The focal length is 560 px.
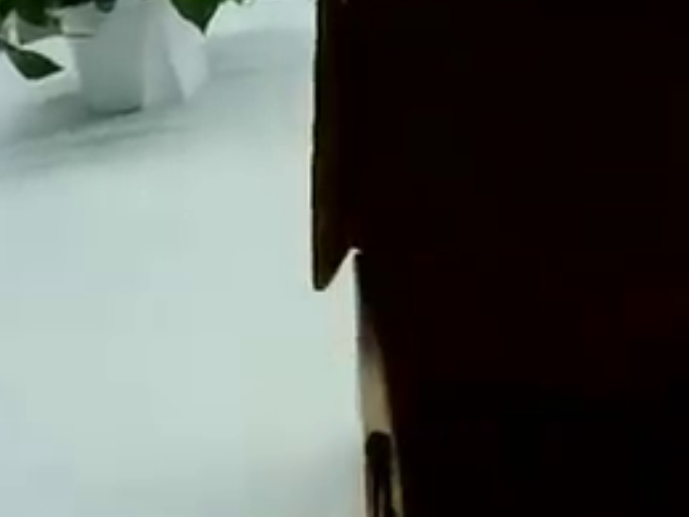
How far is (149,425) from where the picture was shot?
225 mm

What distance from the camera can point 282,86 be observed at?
0.539 metres

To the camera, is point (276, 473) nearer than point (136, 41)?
Yes

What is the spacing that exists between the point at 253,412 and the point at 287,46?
21.46 inches

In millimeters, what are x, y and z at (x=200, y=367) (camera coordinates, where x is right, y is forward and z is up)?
(-68, 251, -48)

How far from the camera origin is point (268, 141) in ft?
1.426

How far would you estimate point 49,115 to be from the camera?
57.3cm

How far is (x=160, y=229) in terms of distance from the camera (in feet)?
1.142

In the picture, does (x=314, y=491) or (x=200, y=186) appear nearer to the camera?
(x=314, y=491)

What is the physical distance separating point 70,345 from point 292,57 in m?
0.456

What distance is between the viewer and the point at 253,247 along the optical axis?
32.3cm

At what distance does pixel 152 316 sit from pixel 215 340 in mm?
43

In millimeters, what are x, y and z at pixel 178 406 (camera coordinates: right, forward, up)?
(-74, 233, -63)

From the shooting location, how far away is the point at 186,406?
0.233 meters

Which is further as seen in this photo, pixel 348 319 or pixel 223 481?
pixel 348 319

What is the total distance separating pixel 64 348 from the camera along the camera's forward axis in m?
0.268

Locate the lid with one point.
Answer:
(663, 99)

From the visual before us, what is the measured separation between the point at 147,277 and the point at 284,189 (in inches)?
4.40
